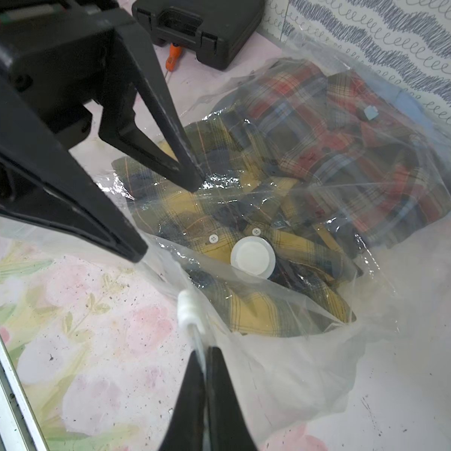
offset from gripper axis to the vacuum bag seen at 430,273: Right: 0.328 m, down: 0.138 m.
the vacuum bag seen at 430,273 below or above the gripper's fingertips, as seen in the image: Above.
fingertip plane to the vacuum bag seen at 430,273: 0.235 m.
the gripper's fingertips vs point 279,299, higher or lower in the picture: Lower.
